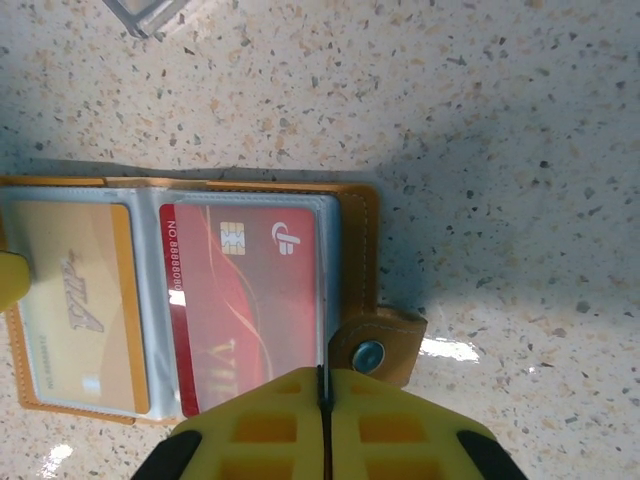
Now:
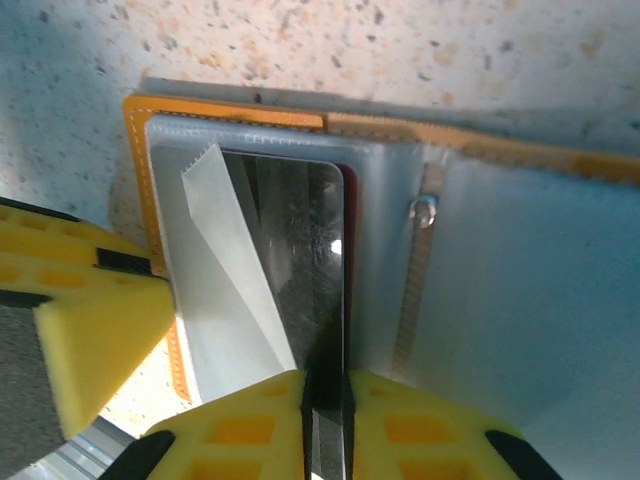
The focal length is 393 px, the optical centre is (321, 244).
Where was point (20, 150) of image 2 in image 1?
out of view
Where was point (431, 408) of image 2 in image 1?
on the gripper
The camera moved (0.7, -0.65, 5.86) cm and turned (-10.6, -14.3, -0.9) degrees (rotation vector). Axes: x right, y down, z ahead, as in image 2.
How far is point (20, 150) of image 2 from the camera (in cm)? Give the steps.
Same point in image 1: out of view, so can't triangulate
Depth ≈ 14.6 cm
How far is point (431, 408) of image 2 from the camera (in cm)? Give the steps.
Same point in image 1: it moves with the camera, so can't triangulate
Depth ≈ 7.0 cm
